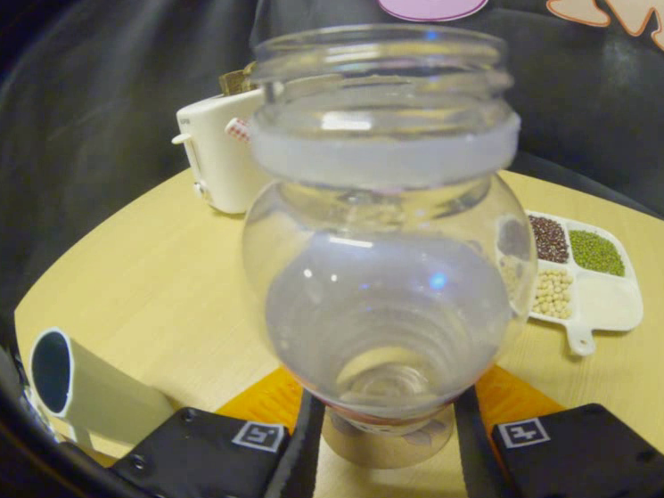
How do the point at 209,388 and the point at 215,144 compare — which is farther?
the point at 215,144

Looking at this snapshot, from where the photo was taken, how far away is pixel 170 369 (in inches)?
8.92

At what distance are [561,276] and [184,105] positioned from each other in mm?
932

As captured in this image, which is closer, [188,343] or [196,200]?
[188,343]

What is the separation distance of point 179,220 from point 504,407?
49.6 cm

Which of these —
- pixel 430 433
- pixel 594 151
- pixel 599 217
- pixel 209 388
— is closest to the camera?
pixel 430 433

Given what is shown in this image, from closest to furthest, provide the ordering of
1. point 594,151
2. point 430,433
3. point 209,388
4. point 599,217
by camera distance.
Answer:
point 430,433, point 209,388, point 599,217, point 594,151

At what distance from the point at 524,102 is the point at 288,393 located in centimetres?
54.8

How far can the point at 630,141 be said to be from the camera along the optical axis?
0.246 meters

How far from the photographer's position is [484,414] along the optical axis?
0.244ft

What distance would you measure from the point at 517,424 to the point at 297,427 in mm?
70

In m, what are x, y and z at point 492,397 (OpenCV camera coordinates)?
(0.056, 0.065, 0.083)

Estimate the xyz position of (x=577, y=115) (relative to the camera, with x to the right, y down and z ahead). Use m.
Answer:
(0.382, -0.257, 0.298)

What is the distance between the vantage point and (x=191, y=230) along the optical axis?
0.404 meters

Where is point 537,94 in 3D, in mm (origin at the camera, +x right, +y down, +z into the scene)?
(322, -300, 329)

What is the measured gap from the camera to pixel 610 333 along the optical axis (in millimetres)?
145

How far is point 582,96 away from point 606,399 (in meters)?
0.487

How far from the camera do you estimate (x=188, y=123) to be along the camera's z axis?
312mm

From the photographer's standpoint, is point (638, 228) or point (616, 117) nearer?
point (638, 228)

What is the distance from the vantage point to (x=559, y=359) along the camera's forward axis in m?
0.151

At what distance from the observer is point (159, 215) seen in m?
0.481

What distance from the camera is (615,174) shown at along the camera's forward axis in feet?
0.995

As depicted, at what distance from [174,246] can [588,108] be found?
685 mm
